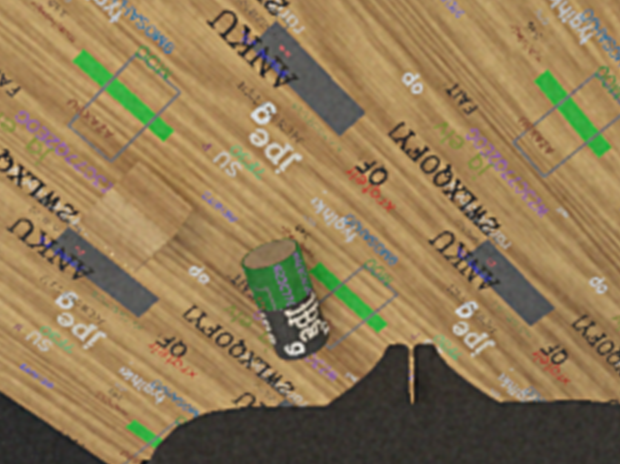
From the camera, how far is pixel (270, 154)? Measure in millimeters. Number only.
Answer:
349
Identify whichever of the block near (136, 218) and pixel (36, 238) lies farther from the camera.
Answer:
pixel (36, 238)
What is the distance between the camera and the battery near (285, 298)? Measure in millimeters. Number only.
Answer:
351
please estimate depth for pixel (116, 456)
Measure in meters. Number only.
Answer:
0.456
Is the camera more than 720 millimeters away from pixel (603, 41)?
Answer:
nope
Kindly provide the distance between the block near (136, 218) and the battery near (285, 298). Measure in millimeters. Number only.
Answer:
86
